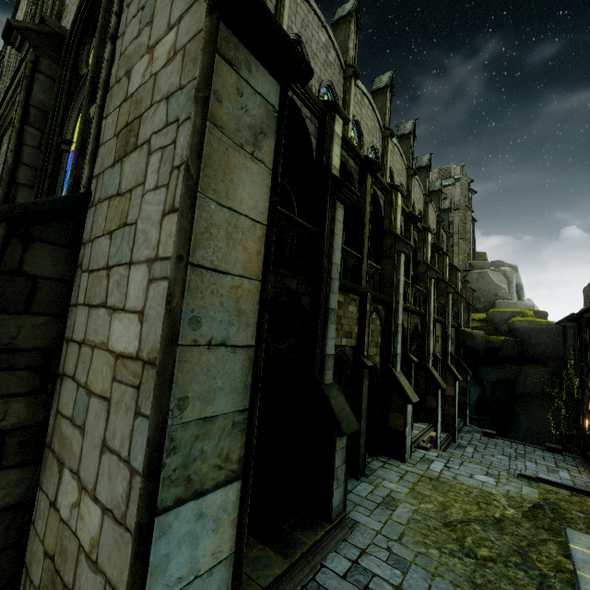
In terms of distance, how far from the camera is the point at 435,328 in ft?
68.7

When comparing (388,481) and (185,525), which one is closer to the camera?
(185,525)

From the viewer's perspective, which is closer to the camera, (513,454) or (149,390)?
(149,390)

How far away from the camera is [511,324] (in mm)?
30250

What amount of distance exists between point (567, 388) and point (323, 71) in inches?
1164

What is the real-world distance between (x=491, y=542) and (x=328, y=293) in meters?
7.45

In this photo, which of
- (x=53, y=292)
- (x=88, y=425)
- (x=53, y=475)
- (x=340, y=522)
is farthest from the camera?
(x=340, y=522)

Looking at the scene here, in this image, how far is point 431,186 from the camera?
3678cm

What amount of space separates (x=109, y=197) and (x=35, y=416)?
268cm

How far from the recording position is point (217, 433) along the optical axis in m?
2.38

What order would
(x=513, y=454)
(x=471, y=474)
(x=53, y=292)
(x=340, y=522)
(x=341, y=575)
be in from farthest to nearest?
1. (x=513, y=454)
2. (x=471, y=474)
3. (x=340, y=522)
4. (x=341, y=575)
5. (x=53, y=292)

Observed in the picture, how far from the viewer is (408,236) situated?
54.1 ft

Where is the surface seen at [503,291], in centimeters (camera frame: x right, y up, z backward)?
(2652, 41, -3747)

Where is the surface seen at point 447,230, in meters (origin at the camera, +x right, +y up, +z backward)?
(20.90, 8.90, -40.41)

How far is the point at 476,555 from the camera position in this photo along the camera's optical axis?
698 cm

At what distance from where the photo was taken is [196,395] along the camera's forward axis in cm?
223

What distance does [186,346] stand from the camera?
7.11 feet

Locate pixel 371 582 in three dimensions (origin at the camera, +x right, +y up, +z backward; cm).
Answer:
(154, -583, -599)

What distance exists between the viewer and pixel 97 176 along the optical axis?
383 cm

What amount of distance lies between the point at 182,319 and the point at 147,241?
1.02 metres

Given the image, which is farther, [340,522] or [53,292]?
[340,522]

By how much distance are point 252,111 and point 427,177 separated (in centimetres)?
3372

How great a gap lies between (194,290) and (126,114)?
2.76 meters
